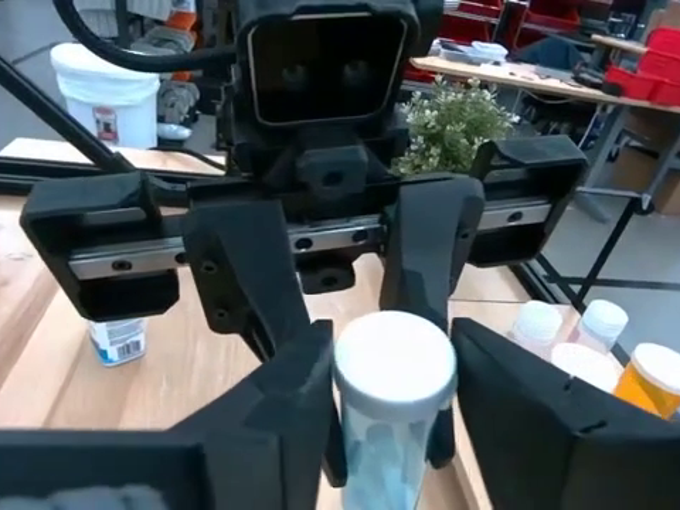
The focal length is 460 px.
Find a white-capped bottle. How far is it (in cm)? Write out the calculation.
Location: (395, 363)
Opposite edges: (342, 410), (438, 410)
Size in the image = 438 − 342 = 96 px
Actual size ≈ 2.1 cm
Depth = focal length × actual size / size in the image = 460 × 2.1 / 96 = 10.1 cm
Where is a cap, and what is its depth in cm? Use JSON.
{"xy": [578, 360], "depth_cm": 31.9}
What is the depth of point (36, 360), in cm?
37.9
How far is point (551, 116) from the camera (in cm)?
304.8
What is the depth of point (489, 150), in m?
0.16
